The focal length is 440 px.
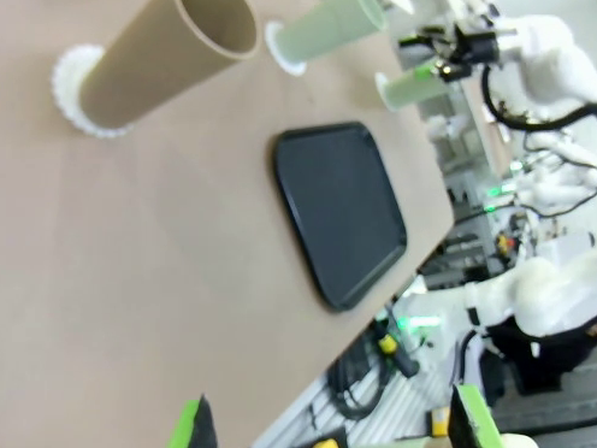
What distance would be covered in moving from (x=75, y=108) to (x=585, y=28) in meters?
4.25

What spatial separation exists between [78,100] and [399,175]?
68.6 cm

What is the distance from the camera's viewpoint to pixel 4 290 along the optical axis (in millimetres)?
274

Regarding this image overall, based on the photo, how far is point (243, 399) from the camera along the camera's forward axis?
0.44m

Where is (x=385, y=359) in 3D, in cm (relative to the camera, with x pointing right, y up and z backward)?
(20.3, -31.0, -96.2)

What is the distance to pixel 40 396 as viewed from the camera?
10.73 inches

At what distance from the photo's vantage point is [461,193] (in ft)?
8.65

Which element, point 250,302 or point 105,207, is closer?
point 105,207

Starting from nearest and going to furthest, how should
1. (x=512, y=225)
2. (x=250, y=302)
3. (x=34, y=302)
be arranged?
(x=34, y=302) < (x=250, y=302) < (x=512, y=225)

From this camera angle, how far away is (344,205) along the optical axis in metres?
0.69

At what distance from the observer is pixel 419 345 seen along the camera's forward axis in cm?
105.9

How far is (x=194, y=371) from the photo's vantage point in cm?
42.5

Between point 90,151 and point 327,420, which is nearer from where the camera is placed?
point 90,151

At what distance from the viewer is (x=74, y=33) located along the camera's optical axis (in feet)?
1.30

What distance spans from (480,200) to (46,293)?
2.63 m

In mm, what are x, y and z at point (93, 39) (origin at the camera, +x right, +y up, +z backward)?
(-225, 210, -422)

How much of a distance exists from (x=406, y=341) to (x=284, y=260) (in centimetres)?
55.5
